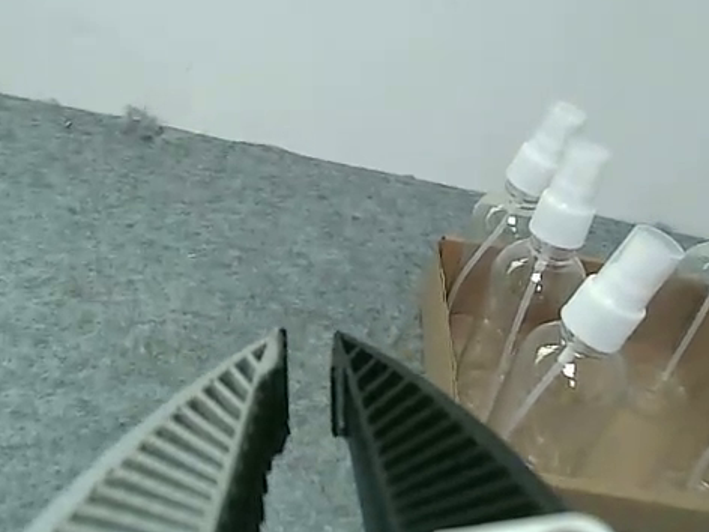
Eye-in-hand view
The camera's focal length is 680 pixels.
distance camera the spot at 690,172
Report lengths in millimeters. 614 mm
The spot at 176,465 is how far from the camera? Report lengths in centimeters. 9.5 cm
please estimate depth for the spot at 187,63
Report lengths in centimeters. 57.7 cm
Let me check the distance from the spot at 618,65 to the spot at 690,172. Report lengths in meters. 0.128 m
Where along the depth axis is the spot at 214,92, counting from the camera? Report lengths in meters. 0.594 m
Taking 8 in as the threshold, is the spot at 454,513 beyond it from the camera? no
